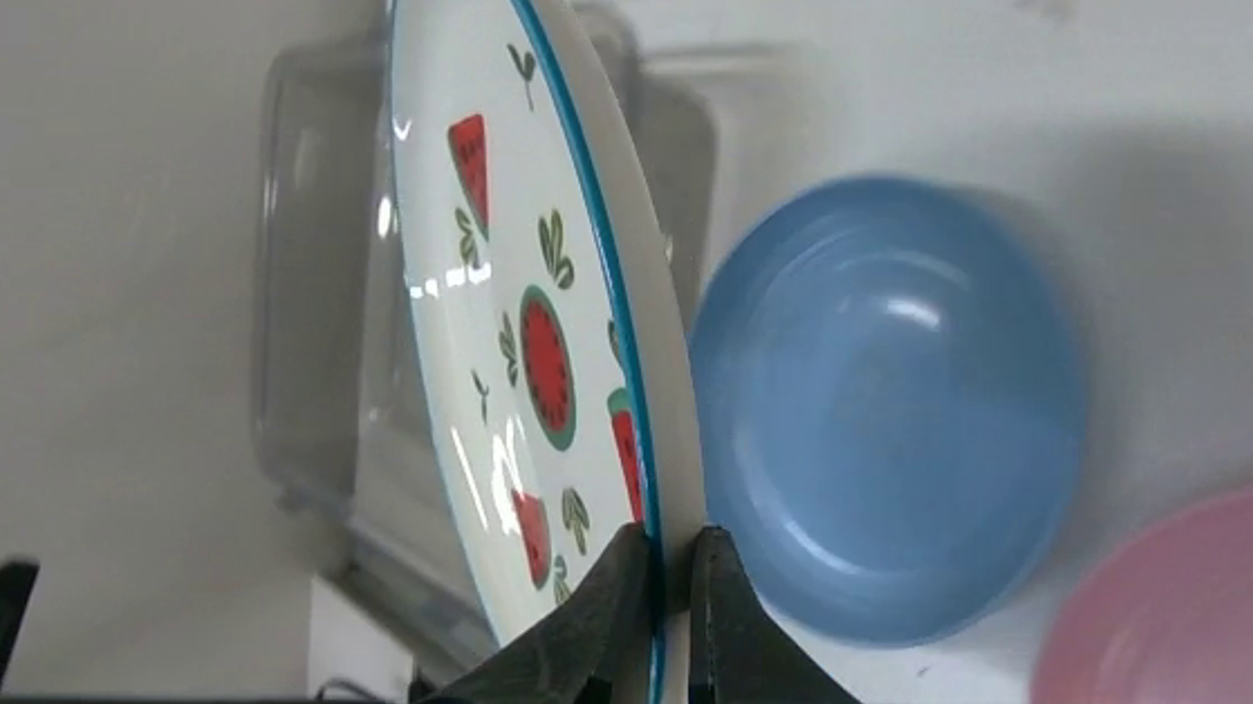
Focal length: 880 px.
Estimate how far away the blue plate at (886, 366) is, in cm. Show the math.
Actual size ≈ 19.8 cm
Opposite edges: (864, 177), (918, 643)
Size in the image = √((918 − 864)² + (643 − 177)²) = 469 px
Distance from the camera = focal length × actual size / size in the image = 880 × 19.8 / 469 = 37.2 cm
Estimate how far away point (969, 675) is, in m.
0.367
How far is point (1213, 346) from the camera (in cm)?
29.7
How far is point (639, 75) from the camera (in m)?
0.486
